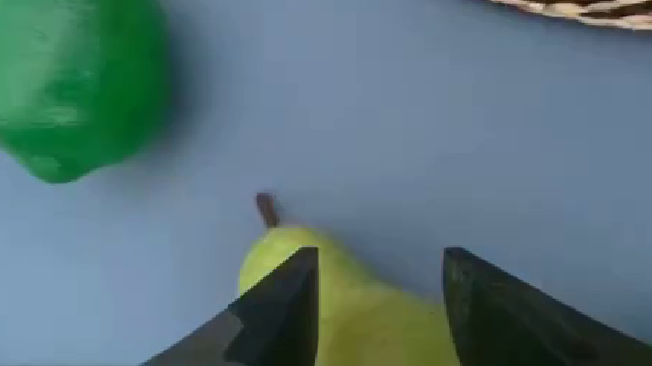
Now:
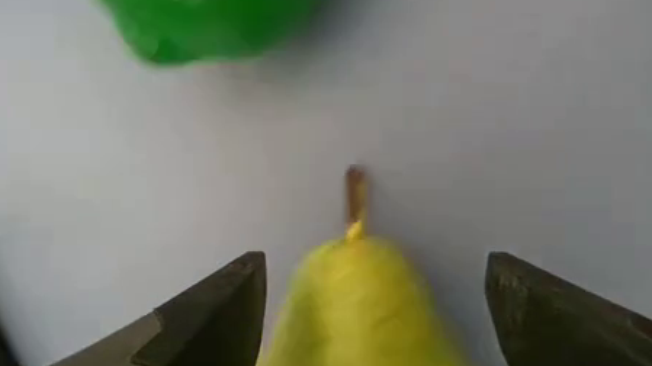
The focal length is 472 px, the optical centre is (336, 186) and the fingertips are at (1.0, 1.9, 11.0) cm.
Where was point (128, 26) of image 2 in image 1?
[29, 160]
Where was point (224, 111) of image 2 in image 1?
[118, 202]
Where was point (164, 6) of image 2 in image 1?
[54, 136]
